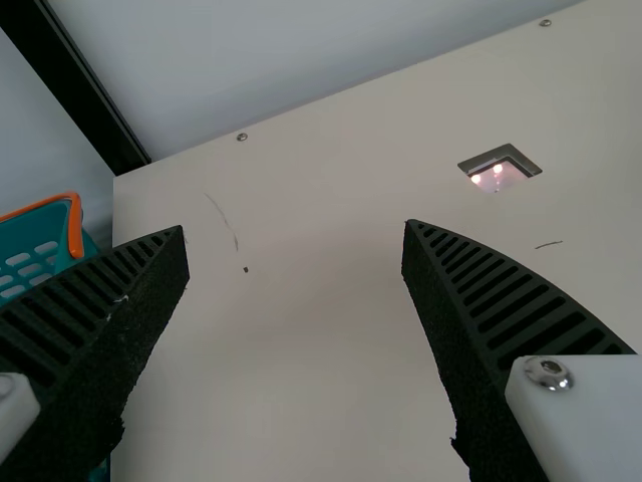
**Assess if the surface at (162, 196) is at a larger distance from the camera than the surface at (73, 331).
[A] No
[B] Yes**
B

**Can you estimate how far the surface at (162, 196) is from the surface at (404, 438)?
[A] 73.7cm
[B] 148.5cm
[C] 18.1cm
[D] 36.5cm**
D

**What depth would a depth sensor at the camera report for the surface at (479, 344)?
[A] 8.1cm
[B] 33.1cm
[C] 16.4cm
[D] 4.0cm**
A

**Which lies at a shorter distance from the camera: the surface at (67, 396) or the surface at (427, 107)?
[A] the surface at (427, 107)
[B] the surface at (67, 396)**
B

